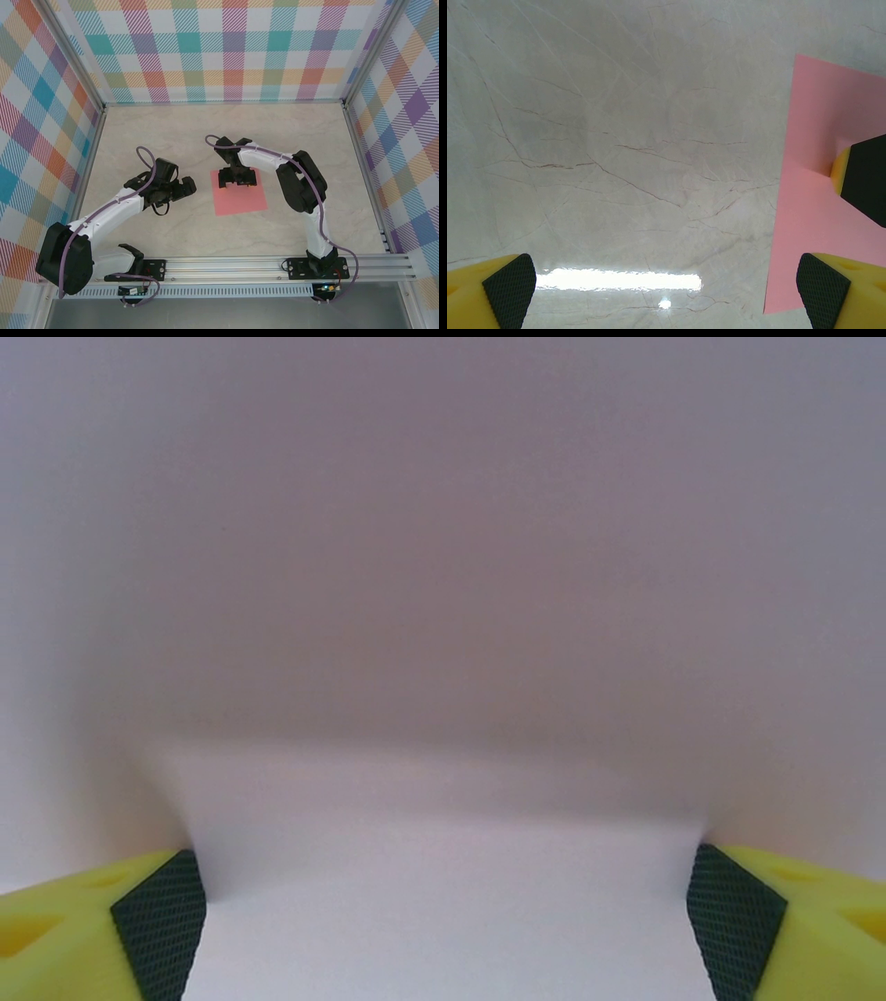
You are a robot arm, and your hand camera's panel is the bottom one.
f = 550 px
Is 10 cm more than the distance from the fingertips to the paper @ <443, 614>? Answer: Yes.
